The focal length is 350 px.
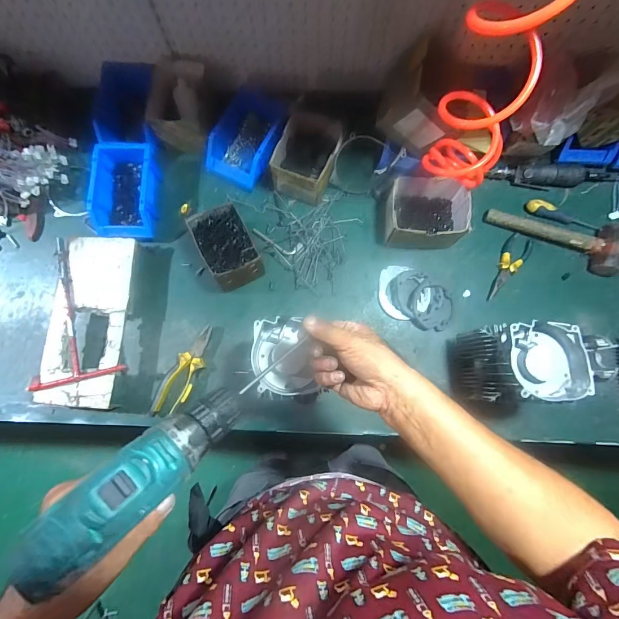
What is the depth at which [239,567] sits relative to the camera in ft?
0.920

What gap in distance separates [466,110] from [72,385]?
2.924 feet

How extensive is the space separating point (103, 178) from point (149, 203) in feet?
0.348

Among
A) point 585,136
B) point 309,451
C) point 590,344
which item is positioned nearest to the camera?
point 590,344

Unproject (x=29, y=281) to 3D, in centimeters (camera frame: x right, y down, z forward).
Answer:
(-60.0, -6.0, 75.5)

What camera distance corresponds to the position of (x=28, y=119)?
72.9 centimetres

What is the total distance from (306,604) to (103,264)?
681 mm

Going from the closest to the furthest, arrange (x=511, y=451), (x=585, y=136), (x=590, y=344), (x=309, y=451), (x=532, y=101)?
(x=511, y=451) → (x=590, y=344) → (x=532, y=101) → (x=585, y=136) → (x=309, y=451)

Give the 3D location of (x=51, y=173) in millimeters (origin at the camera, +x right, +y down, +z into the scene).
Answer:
(-559, -294, 764)

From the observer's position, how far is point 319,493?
1.258 ft

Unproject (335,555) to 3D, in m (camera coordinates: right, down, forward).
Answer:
(0.021, 0.194, 0.278)

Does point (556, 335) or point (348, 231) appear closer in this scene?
point (556, 335)

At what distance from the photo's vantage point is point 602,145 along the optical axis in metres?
0.719

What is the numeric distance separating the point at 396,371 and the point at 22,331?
2.561 feet

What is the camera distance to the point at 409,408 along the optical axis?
0.370m

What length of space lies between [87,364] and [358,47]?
84.1 centimetres

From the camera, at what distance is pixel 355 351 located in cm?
39.0

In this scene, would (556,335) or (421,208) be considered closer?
(556,335)

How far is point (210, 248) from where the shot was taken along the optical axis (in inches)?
26.58

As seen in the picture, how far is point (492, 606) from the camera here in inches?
7.97

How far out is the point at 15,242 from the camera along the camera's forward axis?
2.524 feet

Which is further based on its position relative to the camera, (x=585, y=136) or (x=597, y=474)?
(x=597, y=474)

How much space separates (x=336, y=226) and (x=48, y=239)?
0.629m
